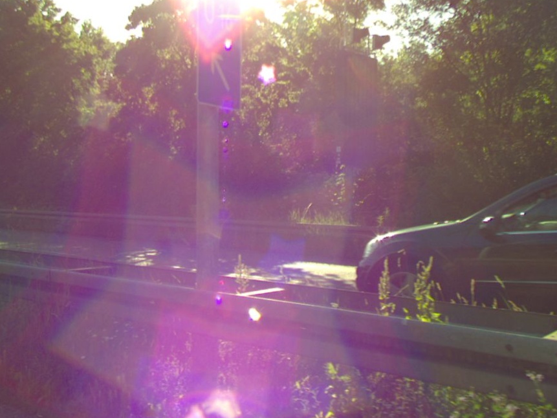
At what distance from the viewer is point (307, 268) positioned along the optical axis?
13852 mm

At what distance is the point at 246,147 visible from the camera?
2204 cm

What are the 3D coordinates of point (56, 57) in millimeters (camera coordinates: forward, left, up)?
(33116, 11877, 7865)

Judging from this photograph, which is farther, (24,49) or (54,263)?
(24,49)

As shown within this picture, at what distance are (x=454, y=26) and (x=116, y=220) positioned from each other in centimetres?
1214

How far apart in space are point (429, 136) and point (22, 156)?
2972cm

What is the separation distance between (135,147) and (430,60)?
32.4 m

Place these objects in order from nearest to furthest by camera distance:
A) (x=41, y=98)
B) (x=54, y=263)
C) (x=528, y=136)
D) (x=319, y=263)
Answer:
(x=54, y=263) < (x=319, y=263) < (x=528, y=136) < (x=41, y=98)

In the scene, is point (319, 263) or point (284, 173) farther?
point (284, 173)

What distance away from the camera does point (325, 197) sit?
22.4 meters

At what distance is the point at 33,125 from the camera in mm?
32903

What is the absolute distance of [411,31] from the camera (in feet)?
57.6

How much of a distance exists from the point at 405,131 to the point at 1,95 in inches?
1045

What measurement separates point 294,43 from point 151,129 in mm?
13099

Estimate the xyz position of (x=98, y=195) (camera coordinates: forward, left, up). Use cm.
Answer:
(2491, 715, 52)

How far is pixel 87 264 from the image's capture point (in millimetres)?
13442

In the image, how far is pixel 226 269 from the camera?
13131 millimetres

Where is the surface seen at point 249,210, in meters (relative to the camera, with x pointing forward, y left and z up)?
(21.86, 1.03, -0.04)

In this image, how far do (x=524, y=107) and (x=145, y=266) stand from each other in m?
9.63

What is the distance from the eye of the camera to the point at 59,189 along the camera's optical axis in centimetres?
3129

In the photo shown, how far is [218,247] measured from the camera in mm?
18076

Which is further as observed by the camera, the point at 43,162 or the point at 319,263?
the point at 43,162

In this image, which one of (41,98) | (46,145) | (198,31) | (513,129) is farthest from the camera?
(41,98)
